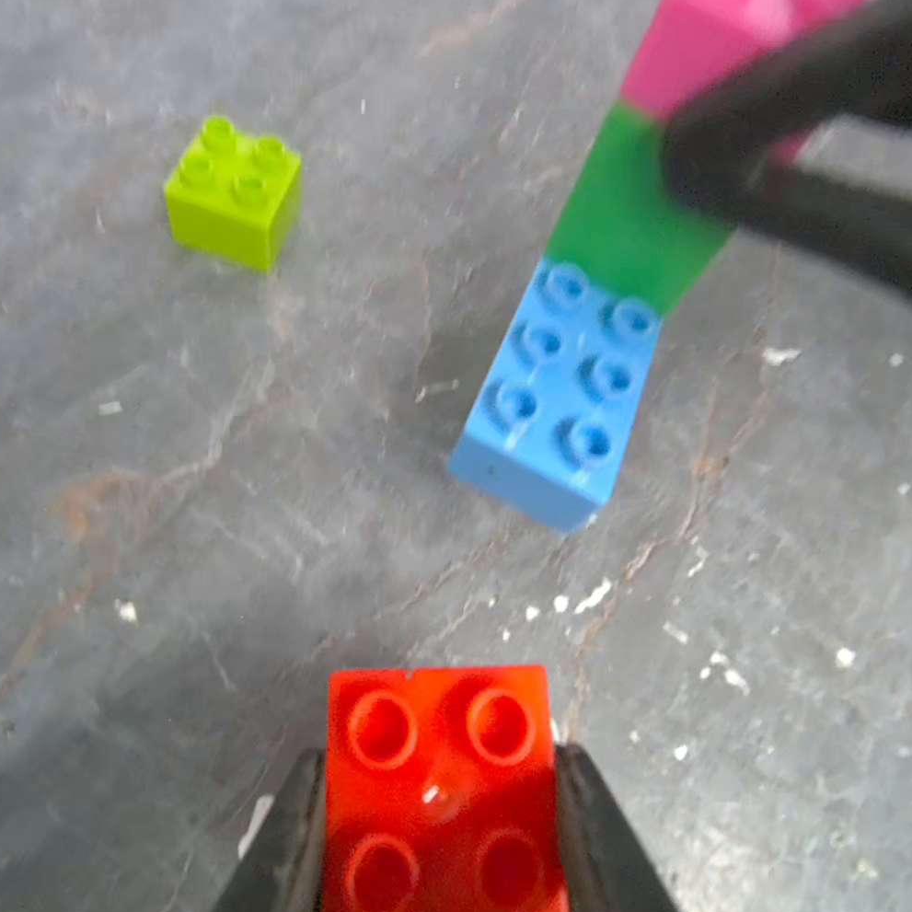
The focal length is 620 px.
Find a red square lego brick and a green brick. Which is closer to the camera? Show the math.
Red square lego brick: pixel (445, 802), depth ≈ 8.3 cm
Green brick: pixel (630, 219), depth ≈ 12.7 cm
Comparison: 8.3 < 12.7
Closer: red square lego brick
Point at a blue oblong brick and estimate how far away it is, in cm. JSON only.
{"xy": [565, 389], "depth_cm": 13.0}
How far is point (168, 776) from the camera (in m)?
0.133
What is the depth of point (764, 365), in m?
0.228
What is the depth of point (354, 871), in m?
0.077
